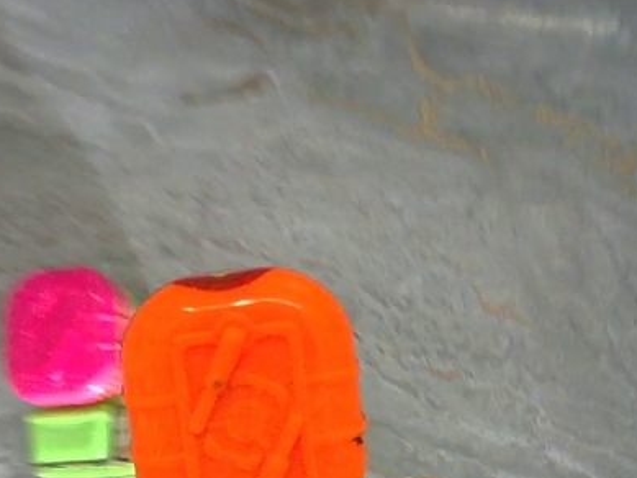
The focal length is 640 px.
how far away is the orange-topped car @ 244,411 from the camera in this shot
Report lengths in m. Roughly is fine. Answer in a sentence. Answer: Relative to the camera, the orange-topped car @ 244,411 sits at a depth of 0.07 metres.
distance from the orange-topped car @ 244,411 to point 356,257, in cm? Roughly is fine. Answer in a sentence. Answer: The estimated distance from point 356,257 to the orange-topped car @ 244,411 is 10 centimetres.
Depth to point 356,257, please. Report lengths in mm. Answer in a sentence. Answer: From the viewpoint of this photo, point 356,257 is 166 millimetres away.
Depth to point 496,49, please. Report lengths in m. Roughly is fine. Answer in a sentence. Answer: The distance from the camera to point 496,49 is 0.18 metres.
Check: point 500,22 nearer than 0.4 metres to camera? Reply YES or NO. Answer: YES
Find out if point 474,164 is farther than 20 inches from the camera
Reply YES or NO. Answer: NO
